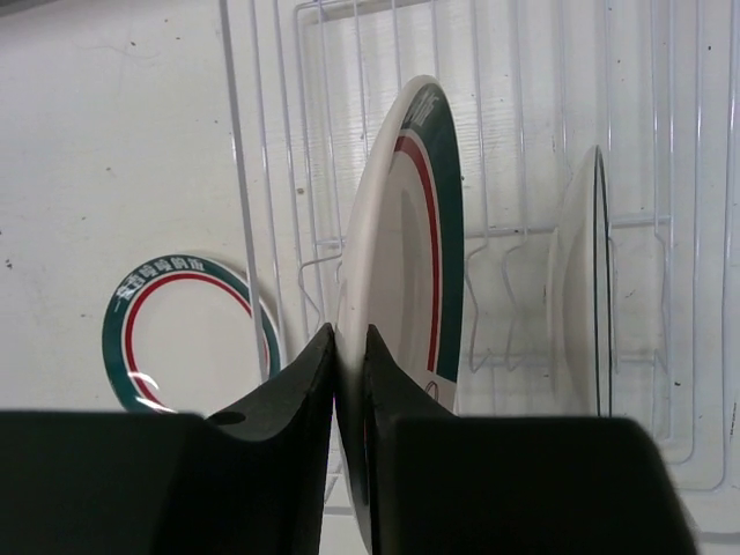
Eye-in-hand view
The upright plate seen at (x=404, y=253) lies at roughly 20.0 cm from the camera.
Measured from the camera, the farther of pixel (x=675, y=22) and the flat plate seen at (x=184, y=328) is the flat plate seen at (x=184, y=328).
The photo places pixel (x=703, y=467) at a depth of 36.4 cm.
